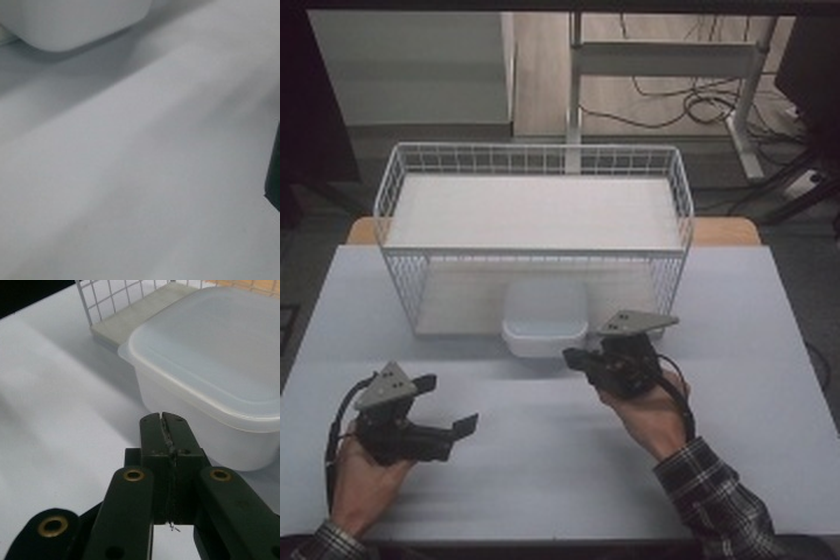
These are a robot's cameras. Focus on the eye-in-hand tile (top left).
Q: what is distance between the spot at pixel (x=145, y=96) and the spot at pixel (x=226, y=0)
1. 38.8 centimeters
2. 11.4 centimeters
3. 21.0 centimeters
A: 3.
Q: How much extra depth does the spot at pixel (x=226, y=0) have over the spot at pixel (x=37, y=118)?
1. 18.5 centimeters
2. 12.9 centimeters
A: 1.
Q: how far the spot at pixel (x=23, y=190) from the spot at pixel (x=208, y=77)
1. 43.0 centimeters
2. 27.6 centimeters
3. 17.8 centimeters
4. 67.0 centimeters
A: 3.
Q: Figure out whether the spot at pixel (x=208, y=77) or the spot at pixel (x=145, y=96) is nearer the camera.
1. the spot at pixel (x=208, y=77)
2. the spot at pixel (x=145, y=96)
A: 2.
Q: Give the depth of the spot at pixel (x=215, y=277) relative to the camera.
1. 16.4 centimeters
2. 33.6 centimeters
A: 1.
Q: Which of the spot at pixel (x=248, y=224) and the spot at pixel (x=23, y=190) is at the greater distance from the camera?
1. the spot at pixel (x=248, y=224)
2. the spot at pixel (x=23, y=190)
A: 1.
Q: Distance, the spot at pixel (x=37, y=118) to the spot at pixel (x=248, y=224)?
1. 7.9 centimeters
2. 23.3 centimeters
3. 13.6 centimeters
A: 3.
